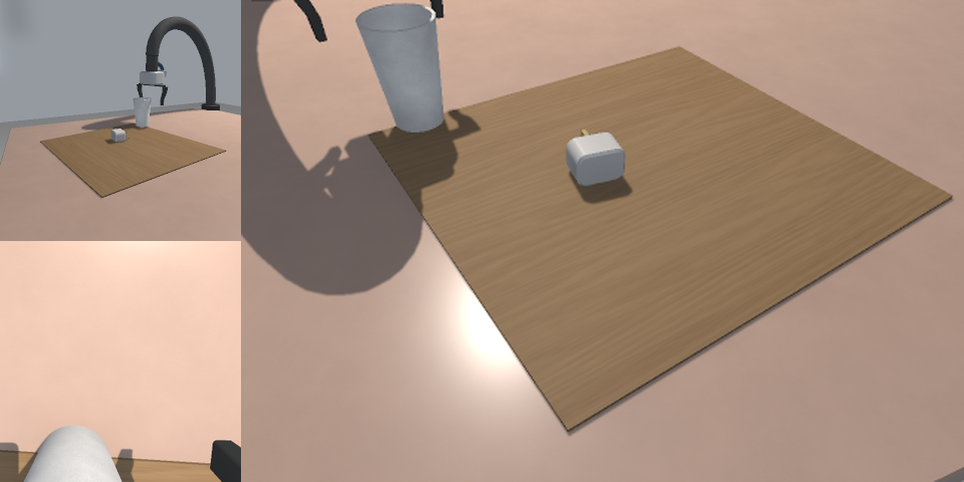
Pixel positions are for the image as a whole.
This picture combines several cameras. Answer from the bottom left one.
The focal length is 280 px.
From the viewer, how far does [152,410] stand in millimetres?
194

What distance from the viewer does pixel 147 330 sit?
0.602 ft

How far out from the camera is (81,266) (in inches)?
6.70

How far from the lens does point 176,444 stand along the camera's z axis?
7.92 inches

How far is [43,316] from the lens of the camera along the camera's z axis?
17.2 cm

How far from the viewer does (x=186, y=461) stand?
20.4 centimetres

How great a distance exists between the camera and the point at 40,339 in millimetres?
174

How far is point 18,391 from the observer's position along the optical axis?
0.584 ft
